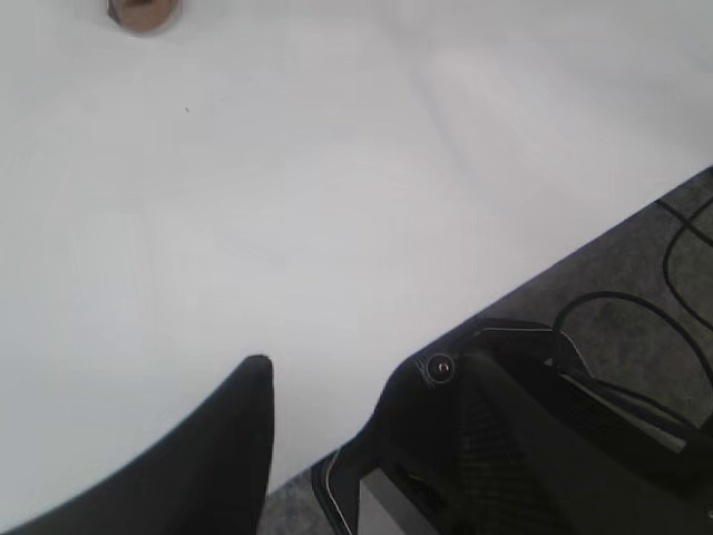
<question>Which is at a greater distance from the camera, pixel 408,197 or pixel 633,353? Tell me briefly.</question>
<answer>Pixel 633,353 is the farther one.</answer>
<question>From pixel 502,347, how far is pixel 408,197? Tell me briefly.</question>
<answer>Approximately 629 millimeters.</answer>
<question>Pixel 383,234 — depth? Tell me briefly.</question>
<answer>Pixel 383,234 sits about 398 millimeters away.</answer>
<question>Depth to pixel 502,347, please. Tell me briefly.</question>
<answer>958 millimeters.</answer>
<question>Give the depth of pixel 320,357 relative to the camera. Tell me briefly.</question>
<answer>378 millimeters from the camera.</answer>
